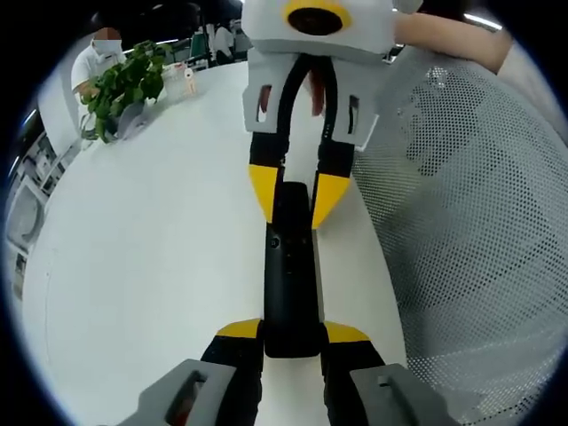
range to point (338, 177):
123 mm
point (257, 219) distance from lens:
176 mm
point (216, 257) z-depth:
153 mm
